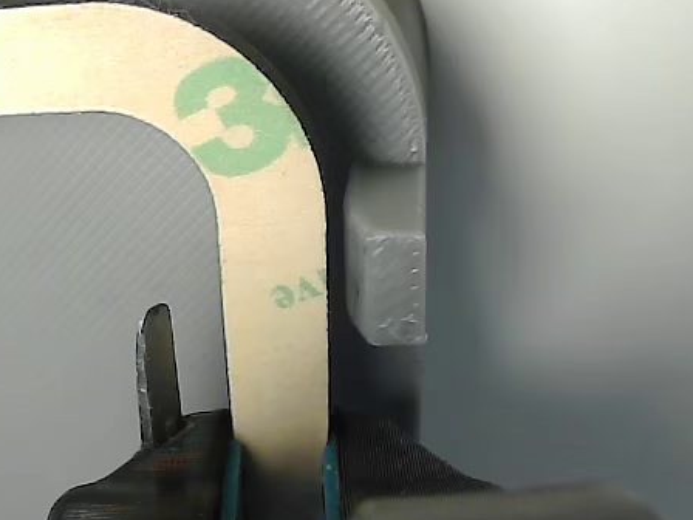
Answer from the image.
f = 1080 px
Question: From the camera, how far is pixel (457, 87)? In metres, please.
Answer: 0.171 m

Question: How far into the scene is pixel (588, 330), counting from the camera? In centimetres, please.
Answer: 18.8 cm

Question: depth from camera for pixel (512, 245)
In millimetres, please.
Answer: 182 mm

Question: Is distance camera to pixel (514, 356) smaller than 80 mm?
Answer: No

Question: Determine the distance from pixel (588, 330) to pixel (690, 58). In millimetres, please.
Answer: 53 mm

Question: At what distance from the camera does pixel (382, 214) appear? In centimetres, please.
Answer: 10.5 cm

